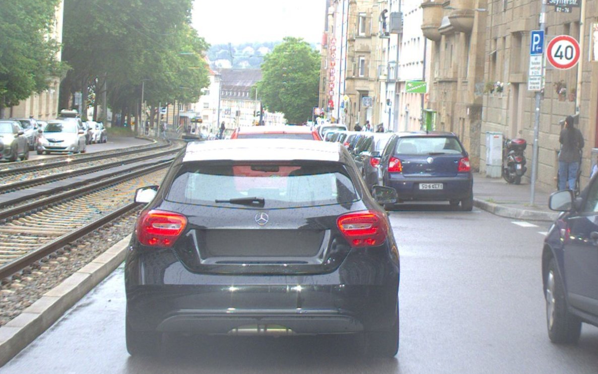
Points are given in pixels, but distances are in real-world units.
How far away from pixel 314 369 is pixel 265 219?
3.17 ft

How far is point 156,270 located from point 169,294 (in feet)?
0.54

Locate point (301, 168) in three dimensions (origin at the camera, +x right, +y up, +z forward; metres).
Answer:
(0.01, 0.11, 10.62)

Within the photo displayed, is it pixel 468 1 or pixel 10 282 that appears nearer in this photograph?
pixel 10 282

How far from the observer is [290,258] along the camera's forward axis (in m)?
10.4

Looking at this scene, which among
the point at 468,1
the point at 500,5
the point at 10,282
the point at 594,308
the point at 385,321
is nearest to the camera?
the point at 385,321

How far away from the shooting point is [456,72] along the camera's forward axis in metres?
72.3

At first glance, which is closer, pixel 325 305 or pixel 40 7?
pixel 325 305

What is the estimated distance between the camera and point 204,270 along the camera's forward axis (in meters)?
10.4

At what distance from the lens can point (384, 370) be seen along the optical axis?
10.6 m

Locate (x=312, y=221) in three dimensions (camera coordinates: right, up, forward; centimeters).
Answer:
(8, -21, 1048)

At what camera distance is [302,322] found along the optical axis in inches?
408

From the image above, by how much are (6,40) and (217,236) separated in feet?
207

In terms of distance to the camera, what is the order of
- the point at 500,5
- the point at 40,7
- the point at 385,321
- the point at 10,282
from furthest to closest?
1. the point at 40,7
2. the point at 500,5
3. the point at 10,282
4. the point at 385,321

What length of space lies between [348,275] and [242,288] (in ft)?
2.15

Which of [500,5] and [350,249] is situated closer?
[350,249]

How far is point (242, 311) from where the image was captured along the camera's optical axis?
10391 mm

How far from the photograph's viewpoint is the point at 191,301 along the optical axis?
1044cm

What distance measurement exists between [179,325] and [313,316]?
81 centimetres

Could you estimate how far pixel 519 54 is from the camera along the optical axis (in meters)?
52.6

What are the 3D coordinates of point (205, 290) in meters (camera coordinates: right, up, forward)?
(-0.56, -0.62, 10.44)

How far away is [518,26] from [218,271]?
140ft

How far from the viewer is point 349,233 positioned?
34.4 feet
